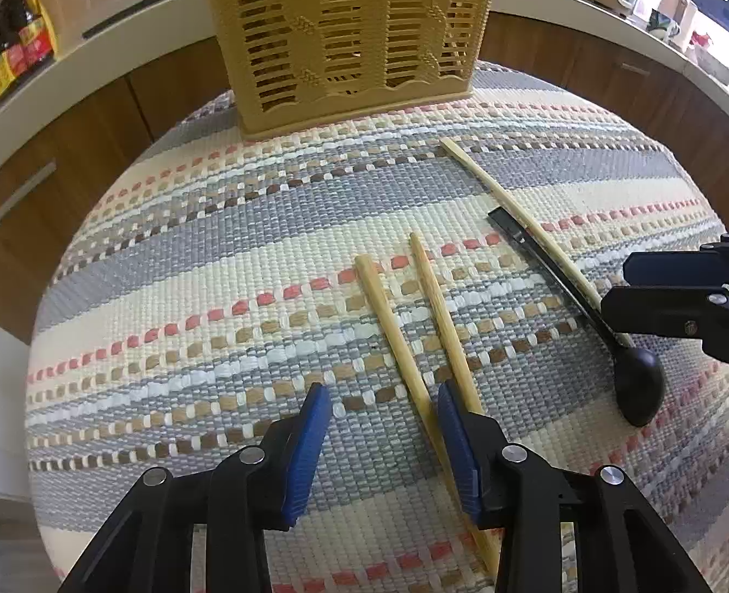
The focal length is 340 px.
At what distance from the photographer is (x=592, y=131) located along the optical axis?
0.22m

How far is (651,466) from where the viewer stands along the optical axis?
103 millimetres

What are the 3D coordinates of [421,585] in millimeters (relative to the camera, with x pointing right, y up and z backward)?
(20, -111, -92)

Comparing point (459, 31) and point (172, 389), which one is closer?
point (172, 389)

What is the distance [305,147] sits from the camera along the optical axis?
19.8 cm

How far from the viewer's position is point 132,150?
0.26 m

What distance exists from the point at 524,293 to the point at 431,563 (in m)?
0.13

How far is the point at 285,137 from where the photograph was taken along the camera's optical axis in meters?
0.20

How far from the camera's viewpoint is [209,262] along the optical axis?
0.16 metres

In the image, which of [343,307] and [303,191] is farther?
[303,191]

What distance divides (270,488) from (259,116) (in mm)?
210

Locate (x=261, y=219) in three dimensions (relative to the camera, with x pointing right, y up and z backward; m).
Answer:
(-0.056, 0.042, -0.171)

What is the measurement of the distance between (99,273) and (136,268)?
0.03m

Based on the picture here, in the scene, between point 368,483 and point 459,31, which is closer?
point 368,483

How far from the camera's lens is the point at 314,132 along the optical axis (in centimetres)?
20.6

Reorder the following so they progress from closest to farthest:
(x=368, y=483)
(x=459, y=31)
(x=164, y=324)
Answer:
1. (x=368, y=483)
2. (x=164, y=324)
3. (x=459, y=31)

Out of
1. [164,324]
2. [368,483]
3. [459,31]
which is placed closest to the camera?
[368,483]

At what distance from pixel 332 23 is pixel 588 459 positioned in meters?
0.26

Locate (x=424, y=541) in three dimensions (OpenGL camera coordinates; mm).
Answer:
(21, -93, -101)

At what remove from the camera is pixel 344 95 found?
195mm

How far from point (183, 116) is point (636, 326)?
0.38 m

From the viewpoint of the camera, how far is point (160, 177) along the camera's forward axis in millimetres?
195
